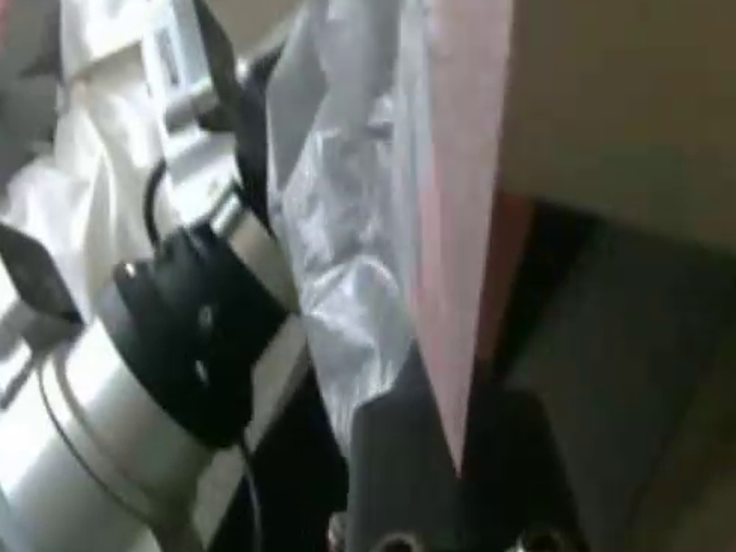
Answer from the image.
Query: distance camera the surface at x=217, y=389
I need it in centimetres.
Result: 25.7 cm
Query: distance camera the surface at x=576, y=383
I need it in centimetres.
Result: 63.6 cm
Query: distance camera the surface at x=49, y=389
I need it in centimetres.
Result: 25.6 cm
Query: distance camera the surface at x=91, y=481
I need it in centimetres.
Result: 24.9 cm
